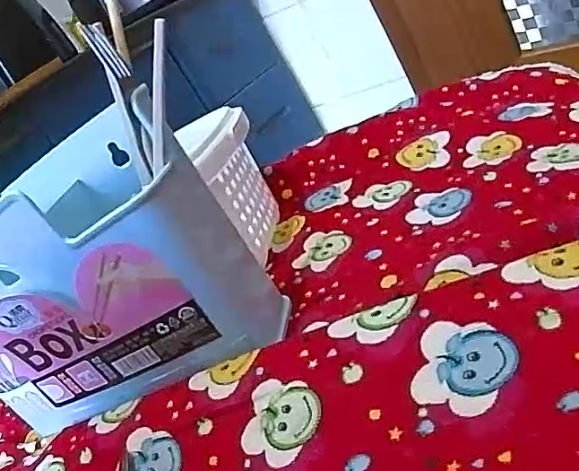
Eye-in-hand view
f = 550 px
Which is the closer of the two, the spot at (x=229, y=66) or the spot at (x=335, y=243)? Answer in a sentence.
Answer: Of the spot at (x=229, y=66) and the spot at (x=335, y=243), the one in front from the camera's view is the spot at (x=335, y=243).
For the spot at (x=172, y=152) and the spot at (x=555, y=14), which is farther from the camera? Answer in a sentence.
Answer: For the spot at (x=172, y=152) versus the spot at (x=555, y=14), the deeper object is the spot at (x=555, y=14).
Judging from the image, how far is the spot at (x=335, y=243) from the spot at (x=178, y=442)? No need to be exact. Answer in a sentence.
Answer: The estimated distance from the spot at (x=178, y=442) to the spot at (x=335, y=243) is 6 inches.
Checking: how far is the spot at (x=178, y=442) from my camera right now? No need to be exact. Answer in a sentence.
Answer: The camera is separated from the spot at (x=178, y=442) by 9 inches.
